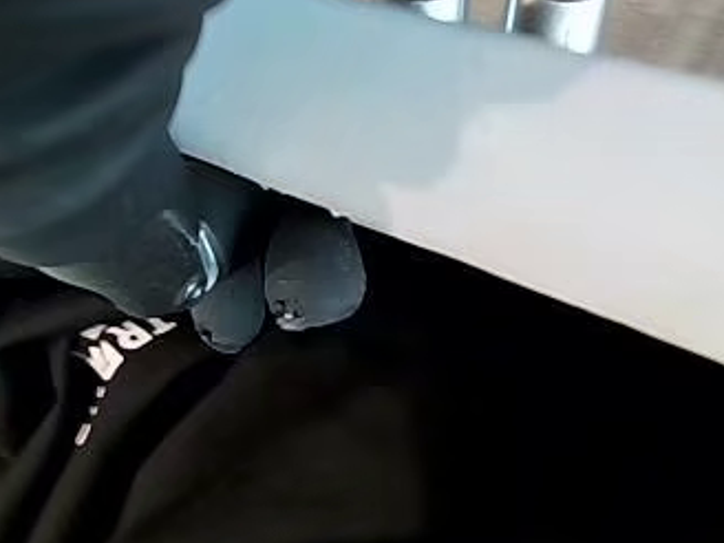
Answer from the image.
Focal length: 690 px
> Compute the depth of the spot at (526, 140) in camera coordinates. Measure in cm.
8.0 centimeters from the camera.
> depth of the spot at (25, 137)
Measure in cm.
The depth is 6.1 centimeters.
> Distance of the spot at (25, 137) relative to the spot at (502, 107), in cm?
5.0 centimeters
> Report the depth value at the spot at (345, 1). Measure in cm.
I'd say 8.5 centimeters.
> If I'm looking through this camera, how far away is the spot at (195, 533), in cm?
It's about 10.7 centimeters away.
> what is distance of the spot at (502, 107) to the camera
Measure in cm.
Approximately 8.1 centimeters.
